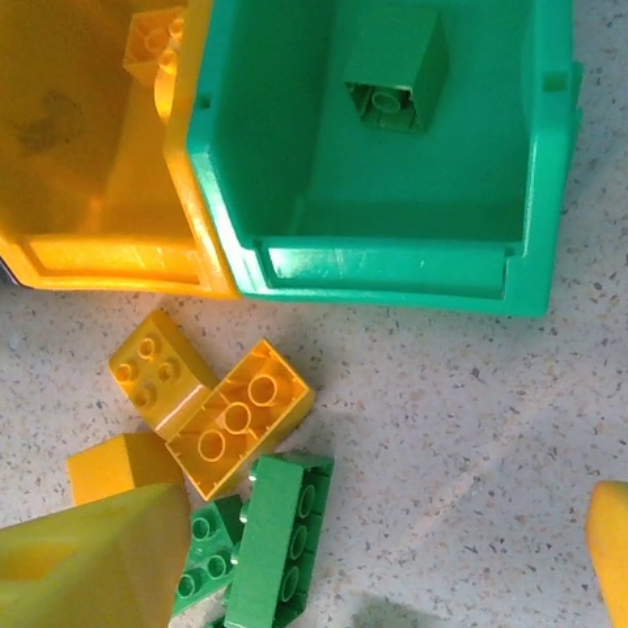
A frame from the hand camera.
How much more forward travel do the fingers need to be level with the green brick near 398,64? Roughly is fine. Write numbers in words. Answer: sixteen centimetres
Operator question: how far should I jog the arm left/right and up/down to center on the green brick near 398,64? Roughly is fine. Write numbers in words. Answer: right: one centimetre; up: seven centimetres
